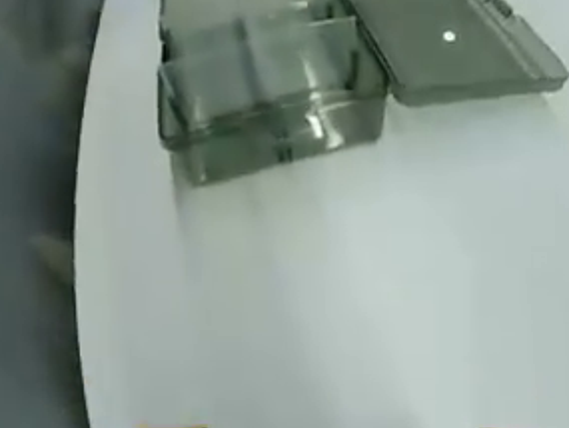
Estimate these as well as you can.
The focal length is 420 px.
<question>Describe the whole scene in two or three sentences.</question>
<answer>A translucent grey-green plastic box with inner compartments is at the top of the view, with its lid open to the right. It rests on a mostly bare white surface with a curved left edge. Beyond that edge, the area on the left is dark and blurry.</answer>
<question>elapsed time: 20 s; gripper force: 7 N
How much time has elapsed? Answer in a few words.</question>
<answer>20 s</answer>
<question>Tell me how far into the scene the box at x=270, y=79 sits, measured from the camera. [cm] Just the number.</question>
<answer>26.6</answer>
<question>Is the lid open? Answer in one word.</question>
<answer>Yes</answer>
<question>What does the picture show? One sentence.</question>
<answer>An open, see-through grey-green plastic box with compartments sits on a white surface.</answer>
